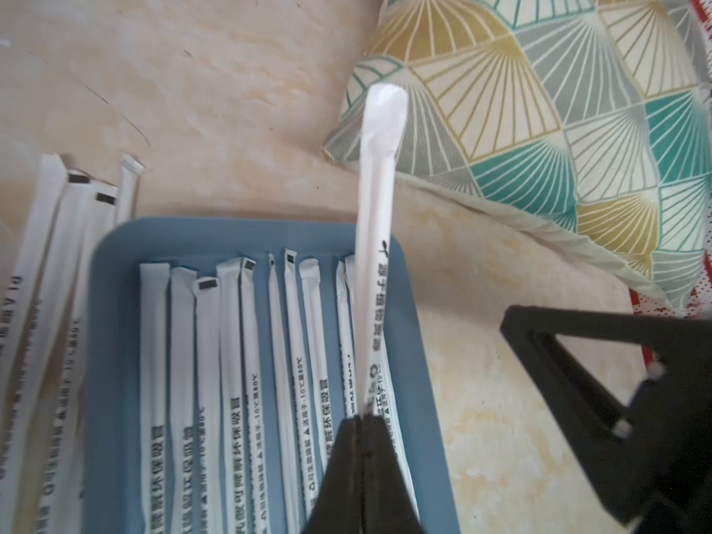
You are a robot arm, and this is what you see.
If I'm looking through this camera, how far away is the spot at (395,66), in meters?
0.177 m
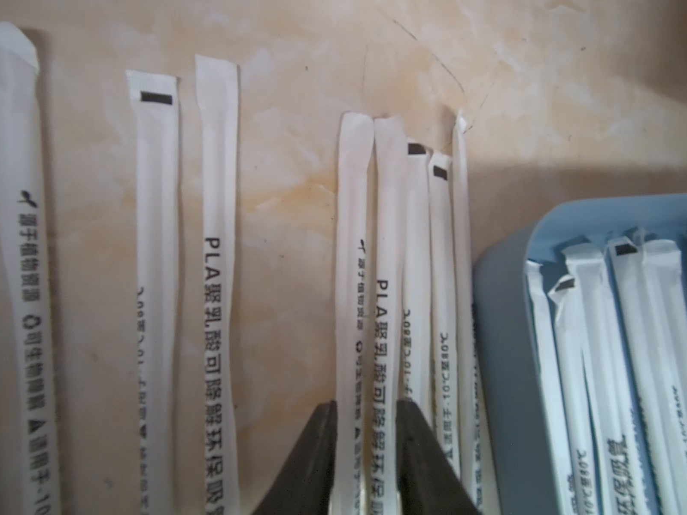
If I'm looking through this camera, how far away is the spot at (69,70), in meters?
0.111 m
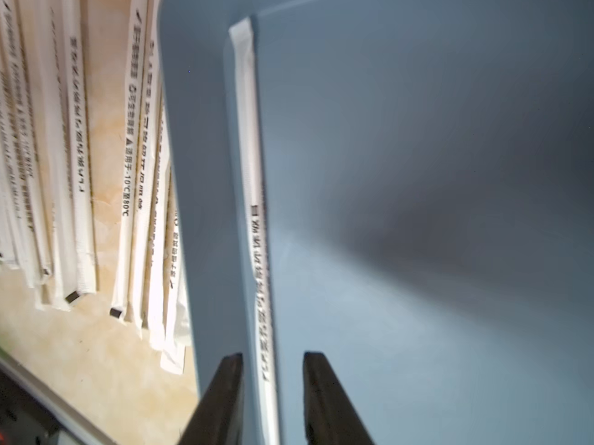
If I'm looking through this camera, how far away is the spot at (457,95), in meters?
0.131 m
